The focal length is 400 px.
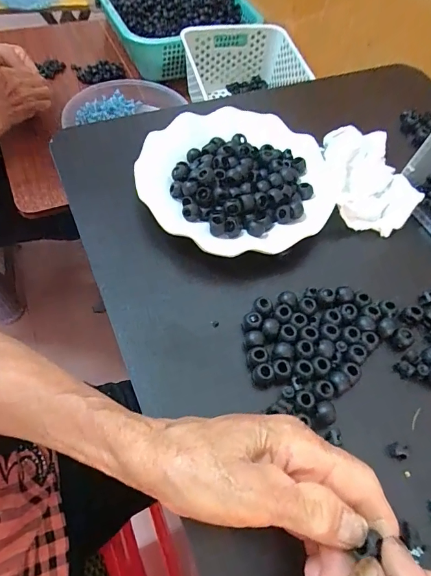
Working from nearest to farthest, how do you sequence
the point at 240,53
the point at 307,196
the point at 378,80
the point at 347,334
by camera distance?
the point at 347,334
the point at 307,196
the point at 378,80
the point at 240,53

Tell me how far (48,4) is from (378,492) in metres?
1.395

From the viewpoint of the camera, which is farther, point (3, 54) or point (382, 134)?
point (3, 54)

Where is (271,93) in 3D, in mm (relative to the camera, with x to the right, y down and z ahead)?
(69, -241, 494)

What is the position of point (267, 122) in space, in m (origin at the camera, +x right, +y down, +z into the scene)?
(0.053, -0.170, 0.412)

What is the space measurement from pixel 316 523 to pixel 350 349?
0.479 ft

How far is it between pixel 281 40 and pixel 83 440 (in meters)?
0.767

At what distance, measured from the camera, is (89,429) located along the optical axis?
22.6cm

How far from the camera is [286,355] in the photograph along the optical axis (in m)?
0.290

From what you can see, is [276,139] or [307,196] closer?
[307,196]

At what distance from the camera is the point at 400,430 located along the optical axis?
28.0 cm

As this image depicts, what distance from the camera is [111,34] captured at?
0.934 metres

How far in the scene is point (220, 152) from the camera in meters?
0.365

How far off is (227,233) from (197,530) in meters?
0.231

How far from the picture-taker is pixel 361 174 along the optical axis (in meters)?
0.396

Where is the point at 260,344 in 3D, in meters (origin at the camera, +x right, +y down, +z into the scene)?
(0.033, 0.041, 0.292)

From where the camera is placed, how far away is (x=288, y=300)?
0.314 m

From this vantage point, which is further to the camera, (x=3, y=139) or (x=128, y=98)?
(x=128, y=98)

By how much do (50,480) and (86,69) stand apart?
812 millimetres

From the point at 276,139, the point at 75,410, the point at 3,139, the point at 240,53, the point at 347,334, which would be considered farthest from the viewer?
the point at 240,53

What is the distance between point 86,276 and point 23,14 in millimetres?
713

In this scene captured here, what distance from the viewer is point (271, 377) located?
0.279m

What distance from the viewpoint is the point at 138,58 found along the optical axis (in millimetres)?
834
